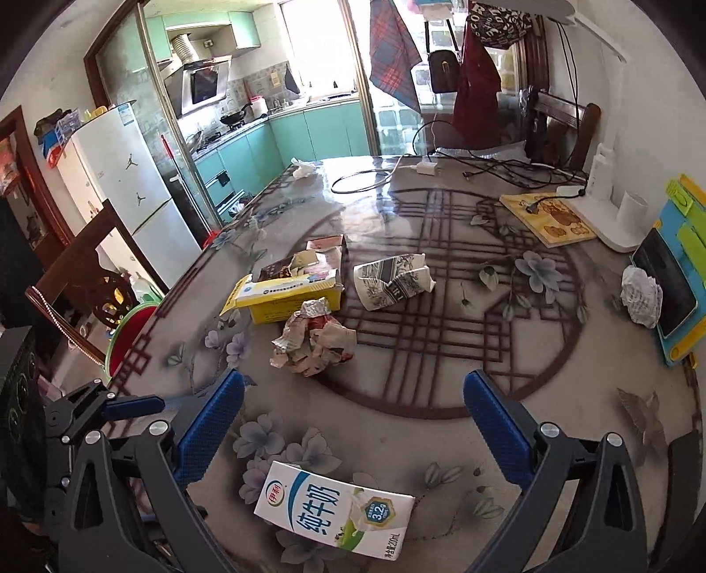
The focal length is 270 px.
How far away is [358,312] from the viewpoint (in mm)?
313

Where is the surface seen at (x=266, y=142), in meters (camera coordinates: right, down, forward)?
(-0.918, -1.623, 2.410)

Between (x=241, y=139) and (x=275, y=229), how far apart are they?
2263 mm

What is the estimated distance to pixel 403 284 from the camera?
0.273 meters

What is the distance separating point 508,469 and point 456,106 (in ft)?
3.662

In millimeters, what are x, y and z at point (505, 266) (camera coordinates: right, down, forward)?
(201, -41, 318)

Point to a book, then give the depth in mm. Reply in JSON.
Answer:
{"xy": [547, 216], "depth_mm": 363}

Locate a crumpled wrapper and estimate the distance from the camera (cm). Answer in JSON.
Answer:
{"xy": [313, 340], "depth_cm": 23.7}

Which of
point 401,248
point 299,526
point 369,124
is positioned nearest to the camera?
point 299,526

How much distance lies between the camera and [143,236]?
1342 millimetres

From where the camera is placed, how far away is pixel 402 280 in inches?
10.62

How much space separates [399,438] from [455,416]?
0.052m

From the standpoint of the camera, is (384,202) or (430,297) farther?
(384,202)

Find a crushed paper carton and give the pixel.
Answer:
(388, 282)

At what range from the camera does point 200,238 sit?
185.6 centimetres

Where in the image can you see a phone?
(666, 282)

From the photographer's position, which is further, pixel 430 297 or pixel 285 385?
pixel 430 297

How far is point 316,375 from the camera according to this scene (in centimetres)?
26.7

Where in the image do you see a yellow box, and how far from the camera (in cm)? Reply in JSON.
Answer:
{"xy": [287, 295], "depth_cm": 27.5}

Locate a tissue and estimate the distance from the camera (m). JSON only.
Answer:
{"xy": [302, 170], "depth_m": 0.639}

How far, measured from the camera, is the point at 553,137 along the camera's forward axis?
0.583 m

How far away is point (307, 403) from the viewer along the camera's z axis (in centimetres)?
24.8

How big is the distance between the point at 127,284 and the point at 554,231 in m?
1.108
